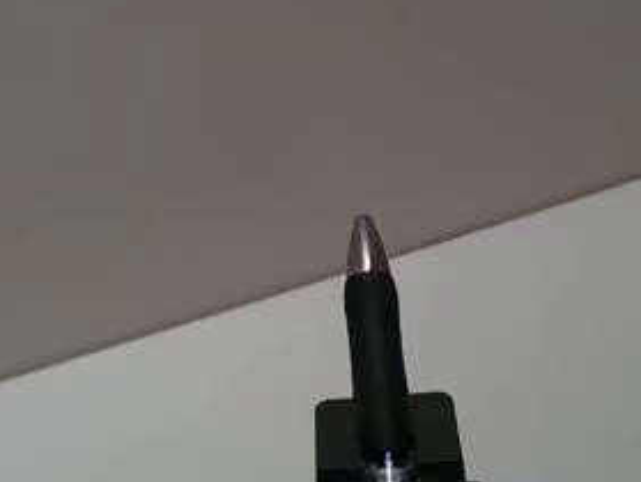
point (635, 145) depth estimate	45.4 centimeters
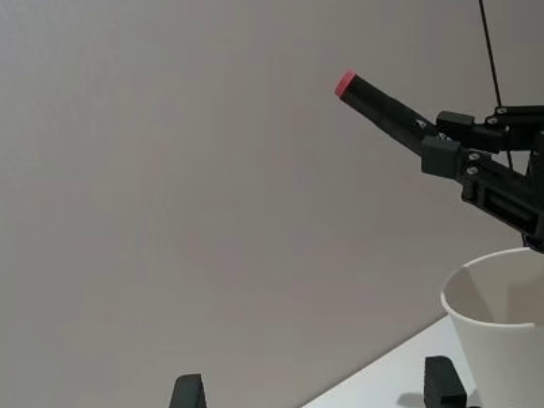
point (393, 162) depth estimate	44.3 centimeters
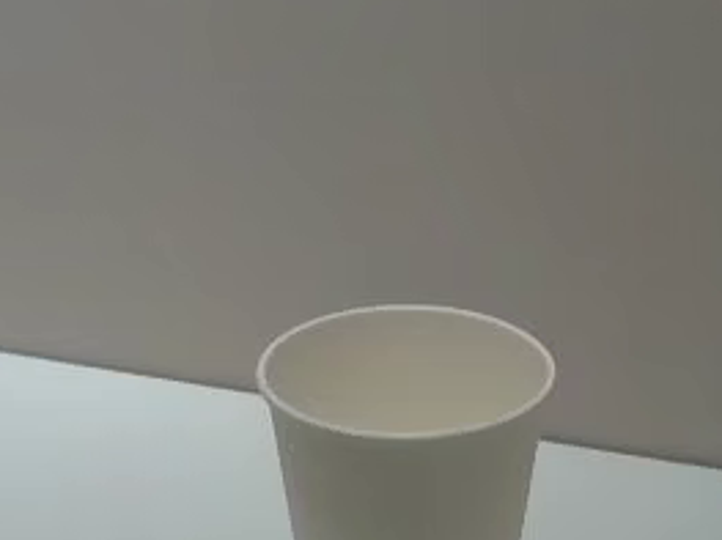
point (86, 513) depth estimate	44.6 centimeters
